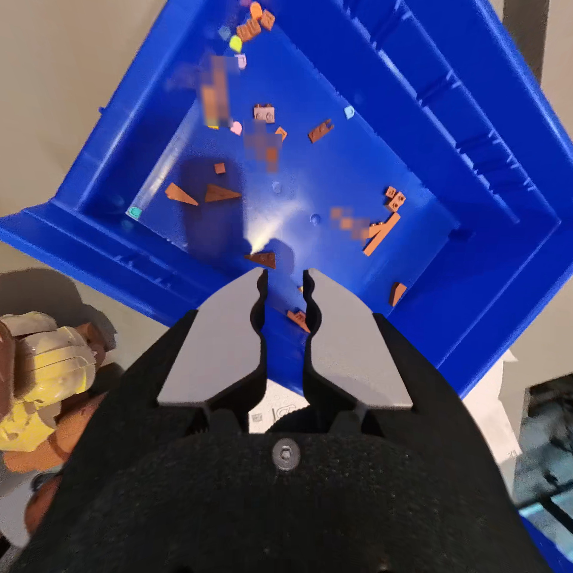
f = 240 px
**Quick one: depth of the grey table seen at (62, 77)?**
16.7 centimetres

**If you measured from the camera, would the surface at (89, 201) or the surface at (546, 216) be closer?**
The surface at (89, 201)

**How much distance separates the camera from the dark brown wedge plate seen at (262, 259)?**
21.9 centimetres

